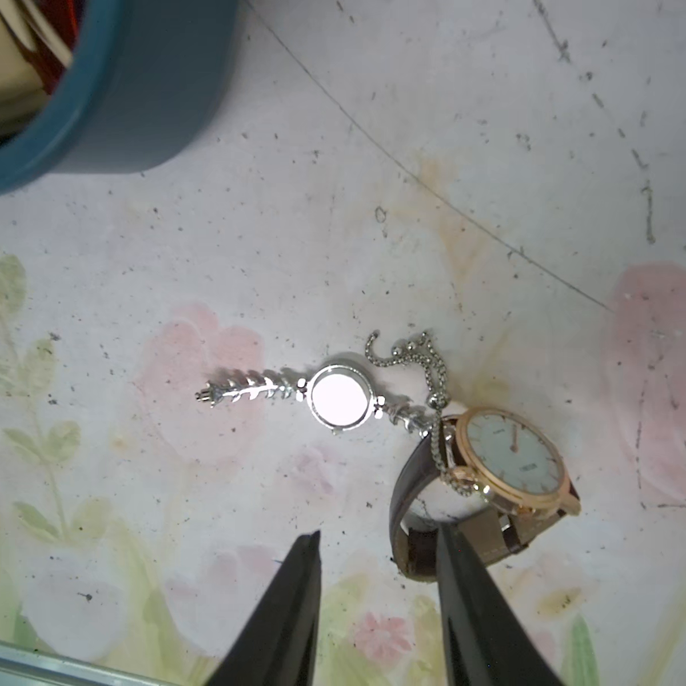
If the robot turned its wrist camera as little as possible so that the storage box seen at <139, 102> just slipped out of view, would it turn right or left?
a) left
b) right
b) right
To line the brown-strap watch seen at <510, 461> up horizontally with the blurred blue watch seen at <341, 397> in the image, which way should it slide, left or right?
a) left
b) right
a) left
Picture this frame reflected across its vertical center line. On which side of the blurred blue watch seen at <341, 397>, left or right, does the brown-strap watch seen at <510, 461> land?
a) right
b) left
b) left
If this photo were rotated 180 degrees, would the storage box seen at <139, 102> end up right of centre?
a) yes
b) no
a) yes
